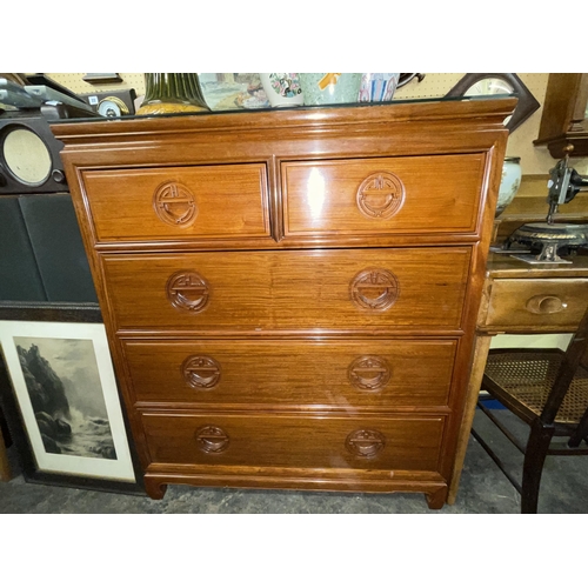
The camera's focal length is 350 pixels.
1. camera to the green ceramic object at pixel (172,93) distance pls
86.6 centimetres
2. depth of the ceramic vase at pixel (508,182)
90.7 centimetres
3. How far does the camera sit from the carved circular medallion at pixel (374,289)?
79.0 centimetres
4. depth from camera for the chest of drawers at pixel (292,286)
79.3 centimetres
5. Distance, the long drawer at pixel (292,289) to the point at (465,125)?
48.1 centimetres
